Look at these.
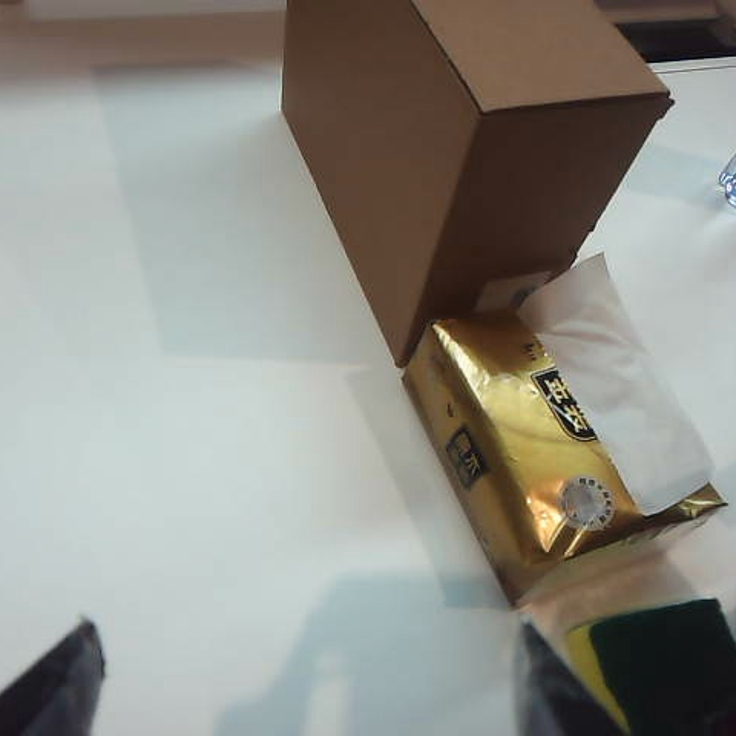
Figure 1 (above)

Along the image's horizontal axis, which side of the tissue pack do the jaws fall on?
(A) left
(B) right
A
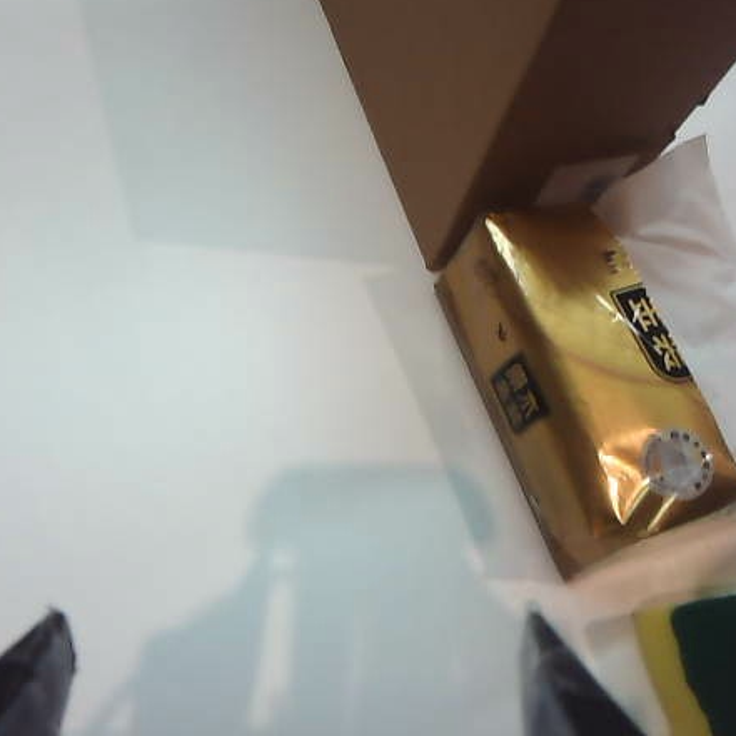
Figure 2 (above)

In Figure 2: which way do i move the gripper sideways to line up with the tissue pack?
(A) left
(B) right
B
